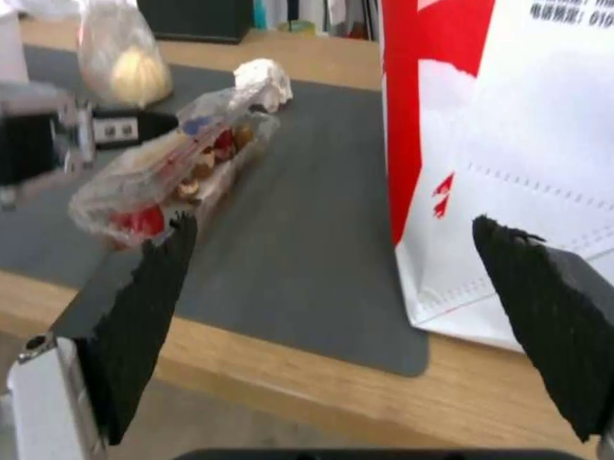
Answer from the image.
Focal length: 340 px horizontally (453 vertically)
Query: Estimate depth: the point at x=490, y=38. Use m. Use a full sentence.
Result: The camera sees the point at x=490, y=38 at a depth of 0.162 m.
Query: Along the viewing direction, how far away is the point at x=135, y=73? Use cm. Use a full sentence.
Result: The camera sees the point at x=135, y=73 at a depth of 44.0 cm.
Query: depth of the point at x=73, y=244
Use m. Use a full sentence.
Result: The point at x=73, y=244 has a depth from the camera of 0.289 m.
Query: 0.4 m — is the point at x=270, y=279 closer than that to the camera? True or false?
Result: True
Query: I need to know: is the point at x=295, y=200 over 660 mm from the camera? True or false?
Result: False
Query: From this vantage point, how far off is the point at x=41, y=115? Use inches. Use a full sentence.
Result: From where the picture was taken, the point at x=41, y=115 is about 6.8 in away.
